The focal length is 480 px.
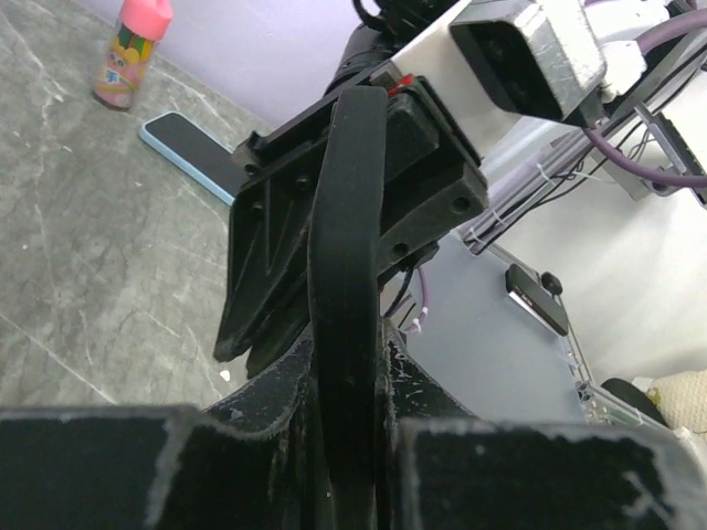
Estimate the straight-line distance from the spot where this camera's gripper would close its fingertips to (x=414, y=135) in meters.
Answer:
0.073

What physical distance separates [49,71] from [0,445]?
600 millimetres

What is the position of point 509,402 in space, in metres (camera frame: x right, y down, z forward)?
(0.213, 0.187, 0.636)

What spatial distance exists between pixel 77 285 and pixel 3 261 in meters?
0.050

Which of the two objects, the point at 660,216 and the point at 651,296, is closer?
the point at 660,216

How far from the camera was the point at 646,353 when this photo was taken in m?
1.450

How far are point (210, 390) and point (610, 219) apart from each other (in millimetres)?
992

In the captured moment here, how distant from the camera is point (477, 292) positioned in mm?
782

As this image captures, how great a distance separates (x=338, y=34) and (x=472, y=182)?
0.570 meters

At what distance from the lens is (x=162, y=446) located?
0.111ft

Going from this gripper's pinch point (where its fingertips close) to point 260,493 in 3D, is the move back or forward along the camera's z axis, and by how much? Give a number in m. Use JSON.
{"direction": "back", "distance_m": 0.103}

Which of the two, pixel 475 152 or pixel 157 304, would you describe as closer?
pixel 475 152

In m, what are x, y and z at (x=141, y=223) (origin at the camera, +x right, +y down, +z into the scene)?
(-0.198, -0.039, 0.457)

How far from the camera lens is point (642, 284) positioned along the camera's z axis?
4.012 ft

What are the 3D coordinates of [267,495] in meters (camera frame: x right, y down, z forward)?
(-0.009, 0.024, 0.049)

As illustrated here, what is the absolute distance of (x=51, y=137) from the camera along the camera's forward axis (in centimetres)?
45.8

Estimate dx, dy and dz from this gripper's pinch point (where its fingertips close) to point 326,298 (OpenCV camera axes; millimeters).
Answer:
(-5, -13, -77)

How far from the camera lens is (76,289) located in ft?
1.238

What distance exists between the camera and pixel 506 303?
32.49 inches

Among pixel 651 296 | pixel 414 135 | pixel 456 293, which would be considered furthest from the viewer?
pixel 651 296

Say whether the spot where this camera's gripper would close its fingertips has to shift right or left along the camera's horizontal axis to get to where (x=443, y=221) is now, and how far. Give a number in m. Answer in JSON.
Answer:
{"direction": "right", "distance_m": 0.037}

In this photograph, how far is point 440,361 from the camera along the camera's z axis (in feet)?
1.961

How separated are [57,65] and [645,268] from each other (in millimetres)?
1274

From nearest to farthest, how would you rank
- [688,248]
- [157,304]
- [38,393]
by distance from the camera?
[38,393]
[157,304]
[688,248]

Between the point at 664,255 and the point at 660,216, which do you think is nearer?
the point at 660,216

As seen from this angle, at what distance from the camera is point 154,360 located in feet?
1.244

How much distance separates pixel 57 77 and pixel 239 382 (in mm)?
379
